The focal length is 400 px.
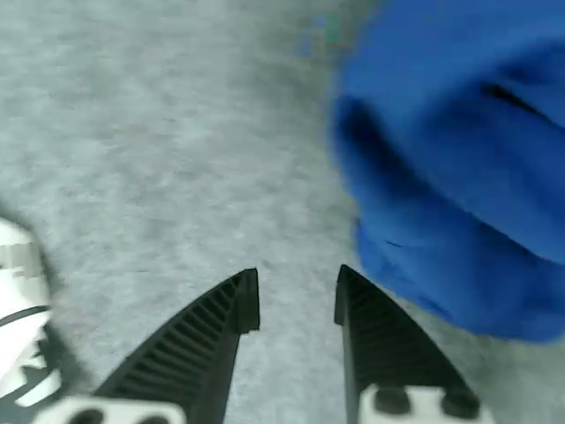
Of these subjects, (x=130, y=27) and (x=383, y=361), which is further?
(x=130, y=27)

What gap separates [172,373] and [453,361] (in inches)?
7.29

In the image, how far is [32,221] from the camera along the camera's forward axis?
0.707ft

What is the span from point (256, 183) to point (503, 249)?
123 mm

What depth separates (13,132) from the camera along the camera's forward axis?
0.205 meters

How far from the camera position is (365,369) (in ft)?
0.285

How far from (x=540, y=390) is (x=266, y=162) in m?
0.198

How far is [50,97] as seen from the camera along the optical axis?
20.0cm

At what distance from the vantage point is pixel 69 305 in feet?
0.740

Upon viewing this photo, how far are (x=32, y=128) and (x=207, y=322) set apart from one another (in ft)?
0.534

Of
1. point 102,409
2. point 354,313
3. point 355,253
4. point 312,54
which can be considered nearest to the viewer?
point 102,409

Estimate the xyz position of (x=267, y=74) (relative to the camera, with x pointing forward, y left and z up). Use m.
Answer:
(0.191, 0.006, 0.066)

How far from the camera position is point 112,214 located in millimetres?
211

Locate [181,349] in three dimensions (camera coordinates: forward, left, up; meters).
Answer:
(0.095, 0.023, -0.032)

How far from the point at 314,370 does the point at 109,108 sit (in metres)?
0.178

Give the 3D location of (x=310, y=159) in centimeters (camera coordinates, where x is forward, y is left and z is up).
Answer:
(19.9, -1.5, 2.7)

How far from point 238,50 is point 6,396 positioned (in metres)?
0.215

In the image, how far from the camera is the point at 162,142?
7.93 inches

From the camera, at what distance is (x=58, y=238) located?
8.53 inches

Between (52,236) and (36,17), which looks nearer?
(36,17)

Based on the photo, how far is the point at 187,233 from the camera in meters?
0.211

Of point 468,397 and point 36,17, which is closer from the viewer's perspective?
point 468,397

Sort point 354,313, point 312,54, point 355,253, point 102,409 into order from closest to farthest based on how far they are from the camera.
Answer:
point 102,409
point 354,313
point 312,54
point 355,253
